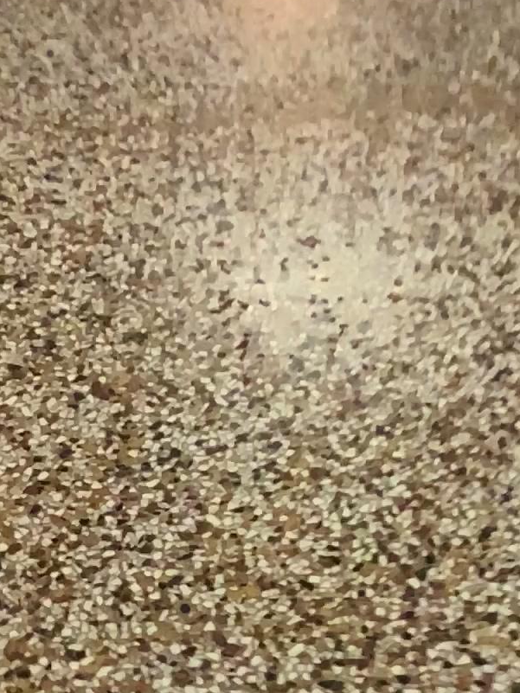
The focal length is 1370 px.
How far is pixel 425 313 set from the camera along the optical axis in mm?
1972

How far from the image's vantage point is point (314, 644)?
1.49m

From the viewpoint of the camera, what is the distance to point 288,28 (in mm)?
2760

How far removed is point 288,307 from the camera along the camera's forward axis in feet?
6.57

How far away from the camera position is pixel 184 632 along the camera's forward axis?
59.6 inches

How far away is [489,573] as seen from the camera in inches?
61.3

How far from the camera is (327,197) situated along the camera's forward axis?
2.24 m

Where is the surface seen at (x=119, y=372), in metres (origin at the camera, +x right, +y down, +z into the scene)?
(-0.19, 0.04, 1.90)

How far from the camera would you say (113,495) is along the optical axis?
1701 mm

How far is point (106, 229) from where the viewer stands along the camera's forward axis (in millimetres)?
2192

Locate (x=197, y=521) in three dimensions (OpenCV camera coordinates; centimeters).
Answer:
(-8, 21, 166)
